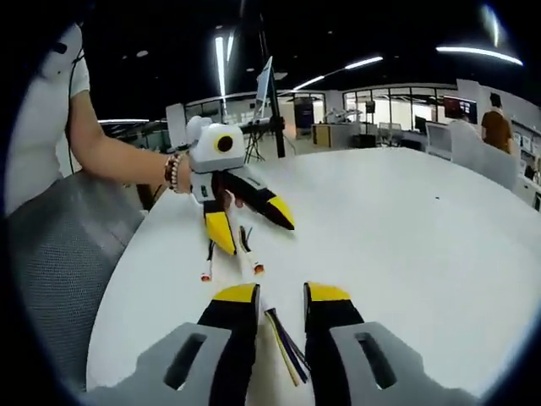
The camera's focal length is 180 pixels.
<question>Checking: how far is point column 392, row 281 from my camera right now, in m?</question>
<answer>The distance from the camera to point column 392, row 281 is 0.137 m.</answer>
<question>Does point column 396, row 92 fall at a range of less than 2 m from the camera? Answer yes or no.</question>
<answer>no</answer>
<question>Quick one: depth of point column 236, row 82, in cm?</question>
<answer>Point column 236, row 82 has a depth from the camera of 463.2 cm.</answer>
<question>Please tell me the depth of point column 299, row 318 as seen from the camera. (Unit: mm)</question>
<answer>The estimated depth of point column 299, row 318 from the camera is 124 mm.</answer>
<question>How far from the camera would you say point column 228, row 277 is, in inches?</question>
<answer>The estimated depth of point column 228, row 277 from the camera is 6.8 in.</answer>
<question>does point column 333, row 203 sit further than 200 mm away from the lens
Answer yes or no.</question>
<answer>yes</answer>
